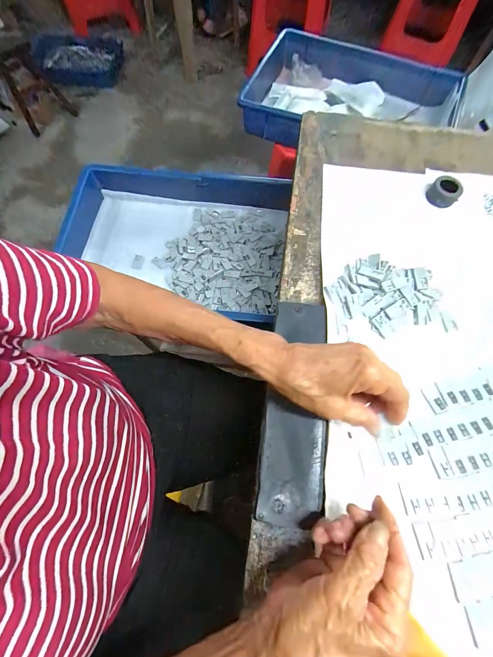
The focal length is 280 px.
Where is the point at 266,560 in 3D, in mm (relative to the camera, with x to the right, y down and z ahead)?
(18, 202, 245)

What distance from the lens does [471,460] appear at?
274mm

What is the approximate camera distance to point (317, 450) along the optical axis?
10.43 inches

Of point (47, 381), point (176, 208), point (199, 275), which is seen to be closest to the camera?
point (47, 381)

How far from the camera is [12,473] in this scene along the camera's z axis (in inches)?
7.02

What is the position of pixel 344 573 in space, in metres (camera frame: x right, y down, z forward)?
(0.062, 0.156, 0.180)

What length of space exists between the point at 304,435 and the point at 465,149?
489 millimetres

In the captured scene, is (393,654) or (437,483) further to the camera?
(437,483)

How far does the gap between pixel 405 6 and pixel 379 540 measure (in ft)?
6.067

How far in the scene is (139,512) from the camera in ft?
0.953

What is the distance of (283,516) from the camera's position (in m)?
0.249

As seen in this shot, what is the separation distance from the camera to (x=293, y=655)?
164 millimetres

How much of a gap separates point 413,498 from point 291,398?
0.164m

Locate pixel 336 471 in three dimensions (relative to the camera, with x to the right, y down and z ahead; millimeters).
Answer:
(83, 132, 261)

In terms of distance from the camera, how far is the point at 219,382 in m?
0.469

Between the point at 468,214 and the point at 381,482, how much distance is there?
363 millimetres

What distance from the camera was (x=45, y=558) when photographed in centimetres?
19.5

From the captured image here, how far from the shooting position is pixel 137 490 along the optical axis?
0.293 m

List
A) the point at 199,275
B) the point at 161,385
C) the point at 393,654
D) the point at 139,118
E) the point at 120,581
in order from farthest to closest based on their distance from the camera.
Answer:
1. the point at 139,118
2. the point at 199,275
3. the point at 161,385
4. the point at 120,581
5. the point at 393,654

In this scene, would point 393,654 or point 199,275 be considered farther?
point 199,275

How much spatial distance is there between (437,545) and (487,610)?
0.055 m

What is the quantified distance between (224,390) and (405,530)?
0.292m

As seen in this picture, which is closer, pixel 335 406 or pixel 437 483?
pixel 335 406
